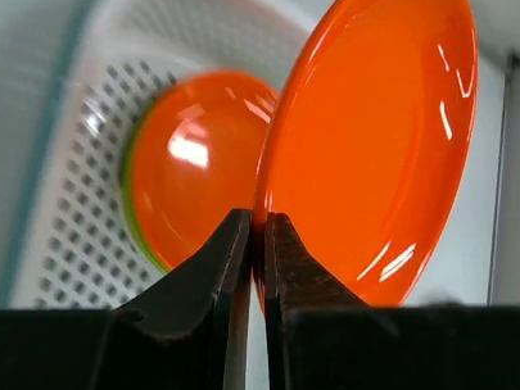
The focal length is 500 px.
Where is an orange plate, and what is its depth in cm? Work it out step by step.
Location: (199, 140)
Opposite edges: (168, 267), (215, 72)
Apparent size = sqrt((215 - 168)^2 + (267 - 72)^2) = 201 px
True size: about 12.9 cm
Distance = focal length * true size / apparent size = 500 * 12.9 / 201 = 32.1 cm
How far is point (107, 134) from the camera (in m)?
0.319
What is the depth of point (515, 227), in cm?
78.0
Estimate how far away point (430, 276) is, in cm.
61.0
